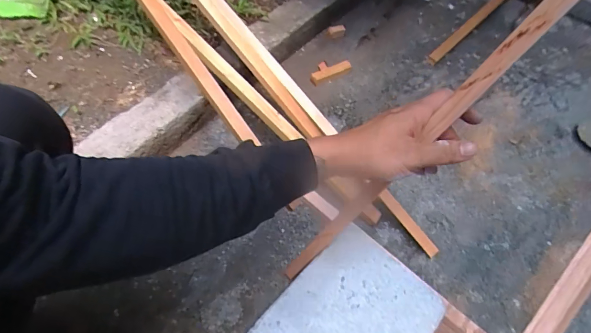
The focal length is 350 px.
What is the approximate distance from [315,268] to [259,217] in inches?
9.36

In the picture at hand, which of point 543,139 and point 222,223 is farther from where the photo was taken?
point 543,139

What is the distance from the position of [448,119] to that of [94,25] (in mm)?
816

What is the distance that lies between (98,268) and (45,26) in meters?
0.747

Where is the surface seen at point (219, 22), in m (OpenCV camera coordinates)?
(-0.143, -0.269, 0.660)

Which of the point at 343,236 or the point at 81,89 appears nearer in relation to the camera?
the point at 343,236

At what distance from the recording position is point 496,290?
62.7cm

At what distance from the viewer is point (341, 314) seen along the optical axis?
49.7 cm

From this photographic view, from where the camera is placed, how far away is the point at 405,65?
0.946m

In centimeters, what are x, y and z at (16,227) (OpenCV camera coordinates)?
(-19.1, 4.2, 24.2)

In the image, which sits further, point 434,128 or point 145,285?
point 145,285

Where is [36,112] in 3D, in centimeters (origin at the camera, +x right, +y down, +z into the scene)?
(-24.5, -5.1, 33.4)

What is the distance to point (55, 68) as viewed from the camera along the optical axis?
0.730 m

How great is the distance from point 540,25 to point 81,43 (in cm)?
84.4

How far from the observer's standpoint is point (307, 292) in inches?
20.02

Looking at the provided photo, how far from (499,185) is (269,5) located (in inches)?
27.93

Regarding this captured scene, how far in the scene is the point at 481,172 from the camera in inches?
30.08

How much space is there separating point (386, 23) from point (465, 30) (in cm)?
22.1

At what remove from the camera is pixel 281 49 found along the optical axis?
87.7 cm

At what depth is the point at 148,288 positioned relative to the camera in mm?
585

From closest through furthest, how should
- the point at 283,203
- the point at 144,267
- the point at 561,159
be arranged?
the point at 144,267 < the point at 283,203 < the point at 561,159

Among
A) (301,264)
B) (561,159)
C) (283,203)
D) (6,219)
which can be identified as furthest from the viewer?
(561,159)

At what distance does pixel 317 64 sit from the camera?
899 mm
